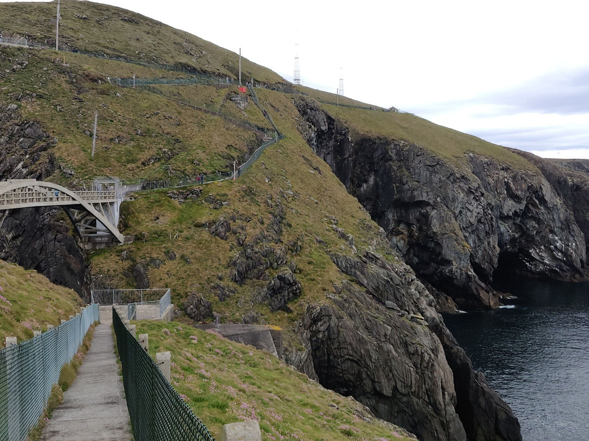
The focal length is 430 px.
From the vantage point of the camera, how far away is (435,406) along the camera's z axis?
166 feet

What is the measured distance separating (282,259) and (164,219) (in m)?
16.6

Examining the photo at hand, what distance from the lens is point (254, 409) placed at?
2023 cm

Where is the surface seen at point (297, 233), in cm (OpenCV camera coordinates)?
(45, 191, 6378)

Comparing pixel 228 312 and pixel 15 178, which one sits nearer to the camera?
pixel 228 312

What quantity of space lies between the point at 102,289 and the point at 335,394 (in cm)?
2856

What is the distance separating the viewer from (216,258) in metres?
51.9

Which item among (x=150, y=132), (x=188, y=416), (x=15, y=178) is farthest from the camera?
(x=150, y=132)

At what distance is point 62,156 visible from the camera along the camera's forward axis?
2566 inches

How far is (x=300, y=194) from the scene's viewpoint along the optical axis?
78.0 metres

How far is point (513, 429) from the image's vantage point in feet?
177

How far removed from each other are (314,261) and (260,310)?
12.9m

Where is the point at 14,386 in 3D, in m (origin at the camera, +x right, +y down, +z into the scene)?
(-7.67, 4.54, 11.72)

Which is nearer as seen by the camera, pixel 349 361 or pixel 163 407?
pixel 163 407

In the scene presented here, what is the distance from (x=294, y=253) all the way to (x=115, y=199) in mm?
24649

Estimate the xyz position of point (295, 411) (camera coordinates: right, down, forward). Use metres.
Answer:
(0.05, 11.04, 24.73)

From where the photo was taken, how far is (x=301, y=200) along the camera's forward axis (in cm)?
7638

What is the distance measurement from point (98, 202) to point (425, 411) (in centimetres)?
4637

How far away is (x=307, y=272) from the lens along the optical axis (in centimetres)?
5659

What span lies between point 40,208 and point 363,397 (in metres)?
48.9

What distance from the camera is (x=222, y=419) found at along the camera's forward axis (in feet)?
51.3

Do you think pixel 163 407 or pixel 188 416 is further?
pixel 163 407

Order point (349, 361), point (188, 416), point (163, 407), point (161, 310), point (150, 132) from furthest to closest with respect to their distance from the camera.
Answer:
point (150, 132) → point (349, 361) → point (161, 310) → point (163, 407) → point (188, 416)
